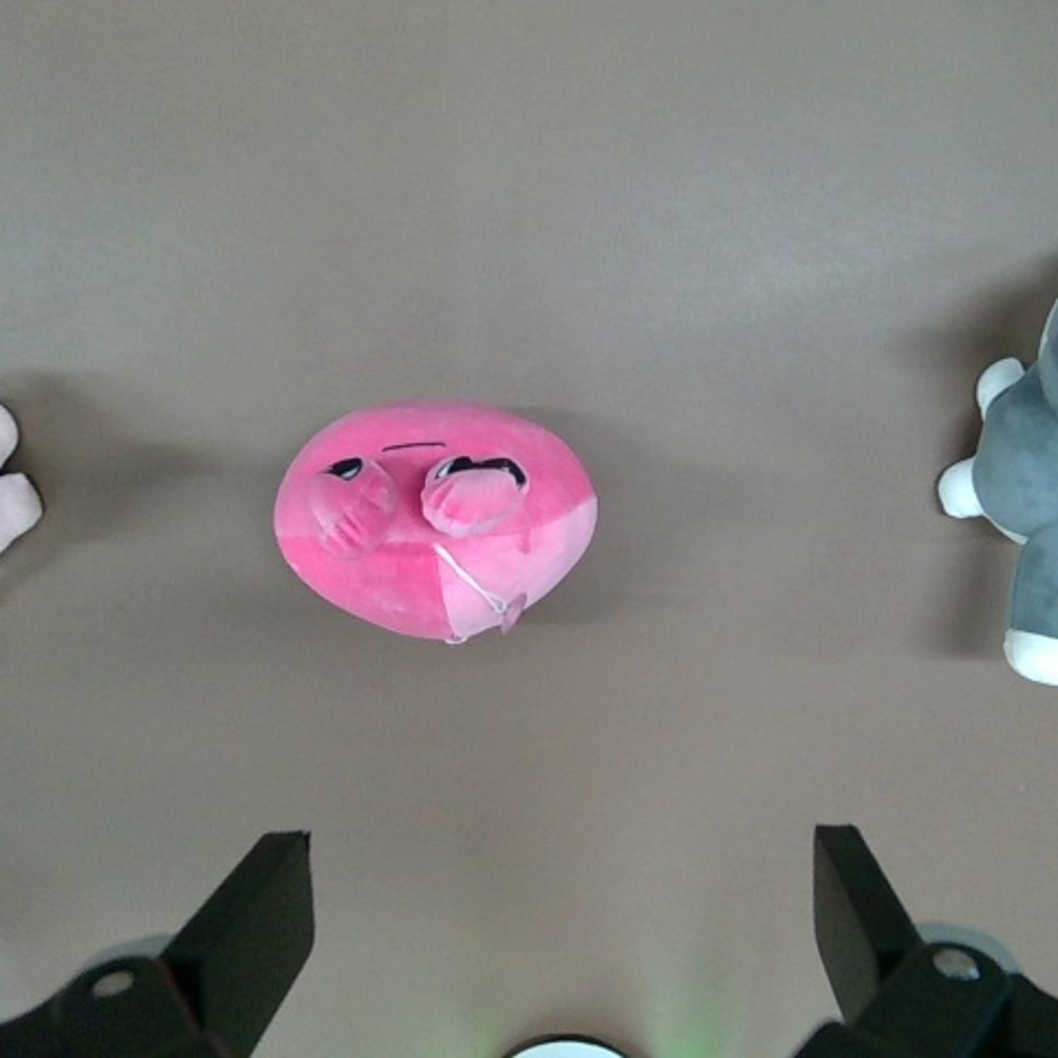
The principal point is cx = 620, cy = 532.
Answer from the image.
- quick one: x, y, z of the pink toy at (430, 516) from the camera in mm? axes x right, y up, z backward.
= (-91, 8, -413)
